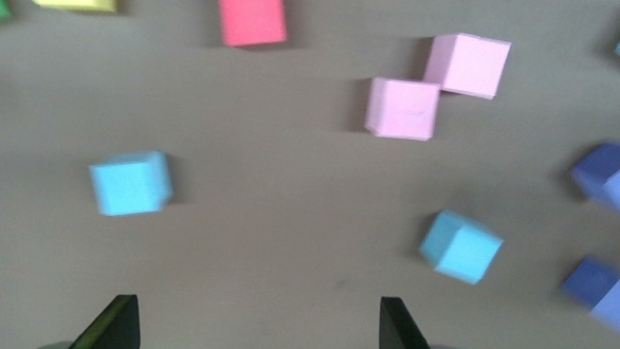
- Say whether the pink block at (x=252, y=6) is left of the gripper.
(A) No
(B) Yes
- (B)
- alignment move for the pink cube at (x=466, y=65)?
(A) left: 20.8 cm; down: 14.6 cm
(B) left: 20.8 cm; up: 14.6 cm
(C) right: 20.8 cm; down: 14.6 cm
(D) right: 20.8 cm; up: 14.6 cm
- (D)
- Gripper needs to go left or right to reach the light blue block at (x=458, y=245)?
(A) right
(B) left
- (A)
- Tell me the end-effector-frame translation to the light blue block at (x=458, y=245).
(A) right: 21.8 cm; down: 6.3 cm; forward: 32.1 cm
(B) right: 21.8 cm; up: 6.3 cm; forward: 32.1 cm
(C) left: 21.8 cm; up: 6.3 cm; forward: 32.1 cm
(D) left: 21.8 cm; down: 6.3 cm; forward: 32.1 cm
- (A)
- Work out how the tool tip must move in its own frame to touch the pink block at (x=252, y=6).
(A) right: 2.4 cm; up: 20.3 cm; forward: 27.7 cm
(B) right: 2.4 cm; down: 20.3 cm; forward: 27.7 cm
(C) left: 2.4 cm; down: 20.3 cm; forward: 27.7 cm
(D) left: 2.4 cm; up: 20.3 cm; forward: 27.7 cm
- (D)
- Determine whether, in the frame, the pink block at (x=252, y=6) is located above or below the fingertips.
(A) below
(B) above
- (B)
